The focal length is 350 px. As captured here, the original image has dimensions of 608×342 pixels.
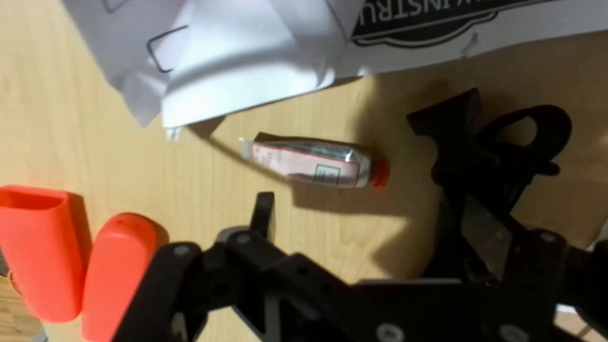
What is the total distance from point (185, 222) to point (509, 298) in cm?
19.1

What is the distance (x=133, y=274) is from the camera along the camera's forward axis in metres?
0.22

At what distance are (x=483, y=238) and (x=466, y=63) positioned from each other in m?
0.09

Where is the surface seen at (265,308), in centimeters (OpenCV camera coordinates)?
(-1.2, 3.9, 10.0)

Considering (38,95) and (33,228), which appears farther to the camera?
(33,228)

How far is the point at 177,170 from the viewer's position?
205 mm

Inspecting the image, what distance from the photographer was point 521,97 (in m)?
0.18

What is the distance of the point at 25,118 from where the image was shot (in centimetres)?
18.9

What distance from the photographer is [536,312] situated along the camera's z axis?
7.6 centimetres

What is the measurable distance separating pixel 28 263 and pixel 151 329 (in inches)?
7.85

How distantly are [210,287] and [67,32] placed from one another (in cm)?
14.3

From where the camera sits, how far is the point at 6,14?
0.16 meters

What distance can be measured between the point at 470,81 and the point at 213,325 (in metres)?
0.26

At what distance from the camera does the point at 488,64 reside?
17.4 cm

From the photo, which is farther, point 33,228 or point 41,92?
point 33,228

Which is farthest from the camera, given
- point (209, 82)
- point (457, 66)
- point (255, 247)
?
point (457, 66)

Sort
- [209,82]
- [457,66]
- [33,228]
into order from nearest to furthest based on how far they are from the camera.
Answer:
[209,82] → [457,66] → [33,228]

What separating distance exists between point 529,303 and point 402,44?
0.394 ft

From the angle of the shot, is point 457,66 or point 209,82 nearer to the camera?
point 209,82

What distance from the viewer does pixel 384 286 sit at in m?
0.10

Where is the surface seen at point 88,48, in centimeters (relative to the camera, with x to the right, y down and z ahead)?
(-9.8, -5.6, 15.8)

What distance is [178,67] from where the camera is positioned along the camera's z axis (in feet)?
0.50

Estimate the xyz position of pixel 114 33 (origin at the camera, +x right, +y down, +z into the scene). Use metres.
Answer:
(-0.086, -0.062, 0.157)
